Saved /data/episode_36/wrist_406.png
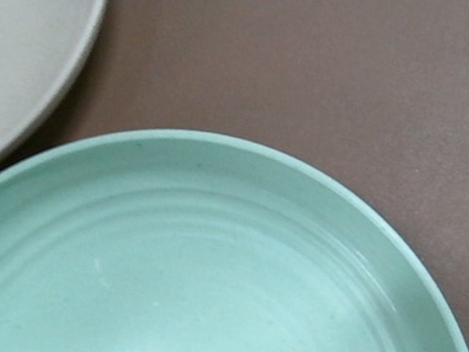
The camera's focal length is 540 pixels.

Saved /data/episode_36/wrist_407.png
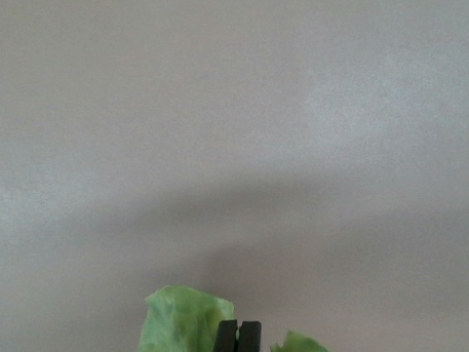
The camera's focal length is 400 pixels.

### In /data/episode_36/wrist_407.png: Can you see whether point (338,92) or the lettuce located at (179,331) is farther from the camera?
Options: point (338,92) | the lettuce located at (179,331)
point (338,92)

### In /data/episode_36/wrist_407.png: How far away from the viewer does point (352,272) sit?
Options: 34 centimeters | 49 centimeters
34 centimeters

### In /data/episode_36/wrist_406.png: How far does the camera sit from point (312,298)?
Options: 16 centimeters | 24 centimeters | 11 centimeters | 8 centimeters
16 centimeters

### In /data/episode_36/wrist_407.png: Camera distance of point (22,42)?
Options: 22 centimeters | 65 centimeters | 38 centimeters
38 centimeters

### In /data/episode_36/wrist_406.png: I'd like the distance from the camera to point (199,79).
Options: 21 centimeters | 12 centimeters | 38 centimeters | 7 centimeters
21 centimeters

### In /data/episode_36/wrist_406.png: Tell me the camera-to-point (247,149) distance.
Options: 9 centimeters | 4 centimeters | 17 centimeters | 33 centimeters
17 centimeters

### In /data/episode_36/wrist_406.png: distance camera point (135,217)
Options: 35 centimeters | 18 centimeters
18 centimeters

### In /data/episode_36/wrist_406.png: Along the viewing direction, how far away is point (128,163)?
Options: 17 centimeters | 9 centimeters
17 centimeters

